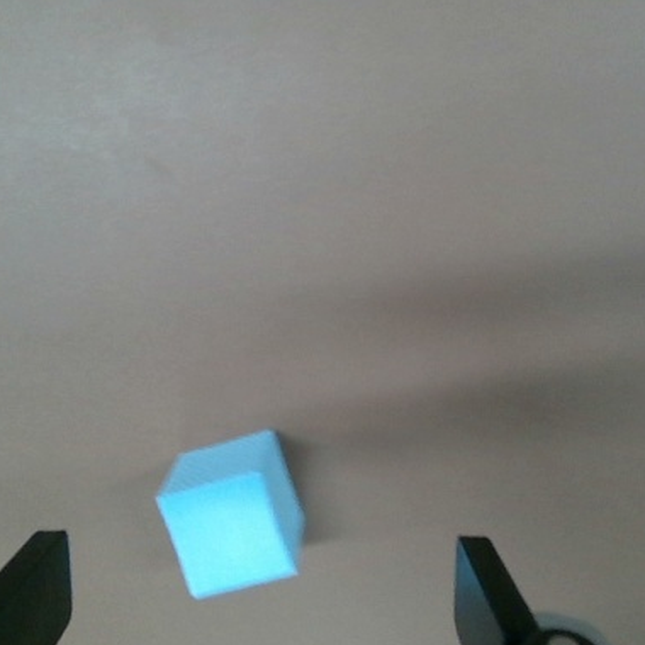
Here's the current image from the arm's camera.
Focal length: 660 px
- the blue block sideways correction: 2.9 centimeters to the left.
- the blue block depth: 34.2 centimeters.
